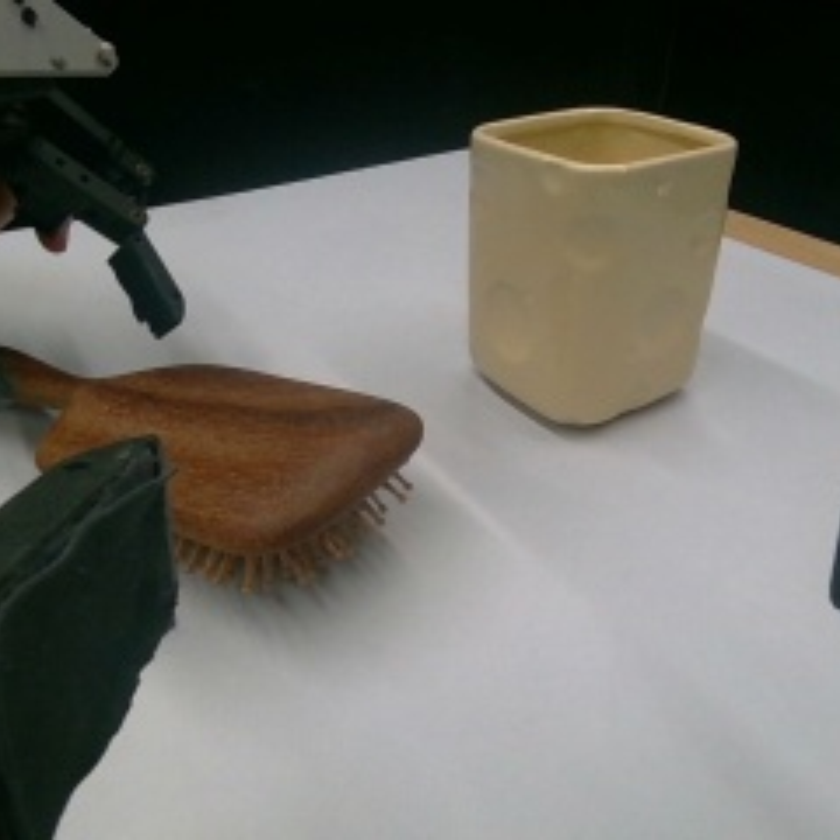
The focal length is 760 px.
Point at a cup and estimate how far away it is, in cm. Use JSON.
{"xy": [596, 180], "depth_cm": 25.4}
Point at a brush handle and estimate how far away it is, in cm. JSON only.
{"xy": [40, 383], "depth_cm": 30.0}
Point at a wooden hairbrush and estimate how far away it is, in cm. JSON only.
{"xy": [288, 449], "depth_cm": 22.3}
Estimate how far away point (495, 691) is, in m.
0.213
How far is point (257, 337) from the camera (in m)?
0.391
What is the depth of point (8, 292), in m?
0.442
